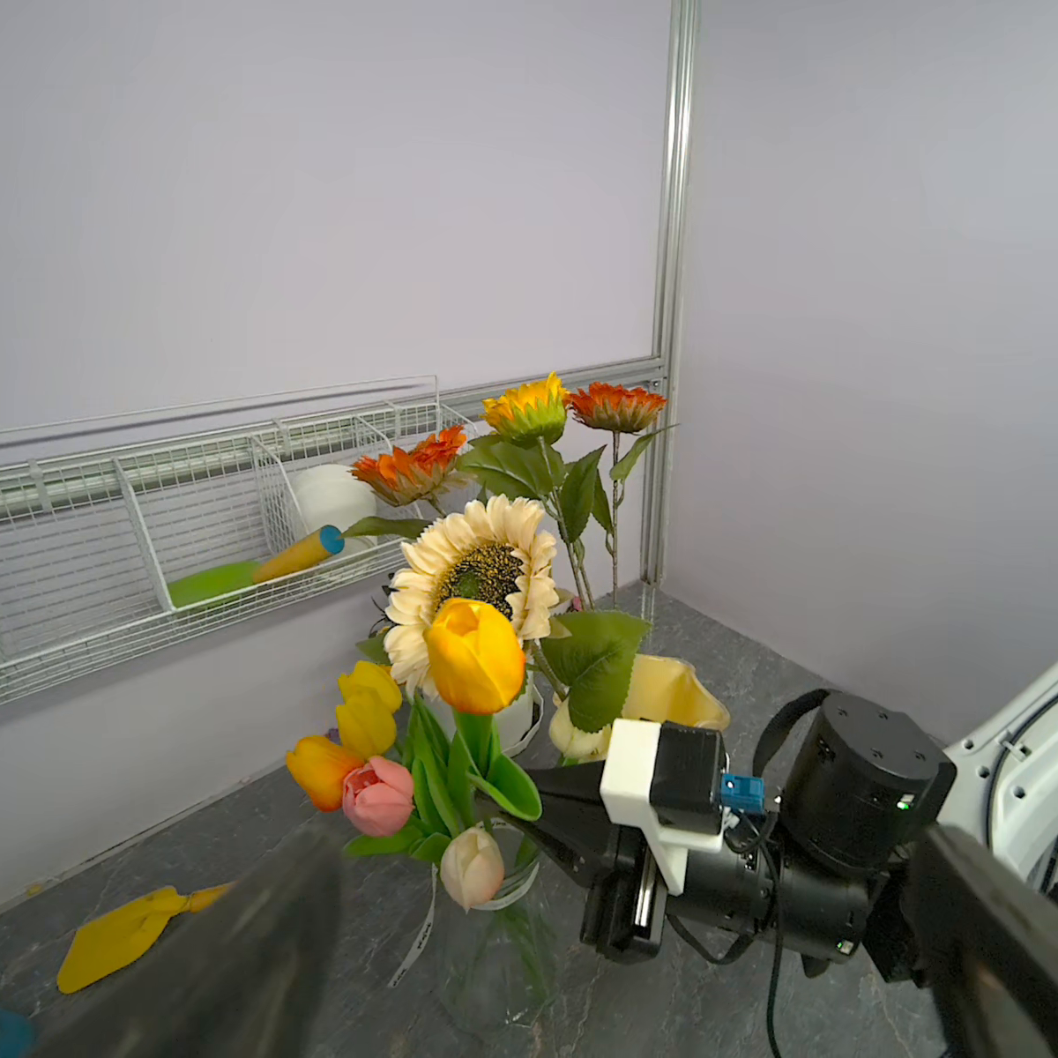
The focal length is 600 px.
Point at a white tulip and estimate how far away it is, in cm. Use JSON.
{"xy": [471, 868], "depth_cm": 32.0}
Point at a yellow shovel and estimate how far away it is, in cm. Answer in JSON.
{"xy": [118, 935], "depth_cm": 54.0}
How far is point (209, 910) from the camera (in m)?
0.08
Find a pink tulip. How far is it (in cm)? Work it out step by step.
Position in the image: (376, 787)
Opposite edges: (343, 794), (413, 798)
Span in the image = √((413 - 343)² + (798 - 794)²) = 70 px
True span ≈ 3.7 cm
Distance from the camera = focal length × true span / span in the image = 600 × 3.7 / 70 = 31.7 cm
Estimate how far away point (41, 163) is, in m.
0.47
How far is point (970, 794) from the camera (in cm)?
34.2
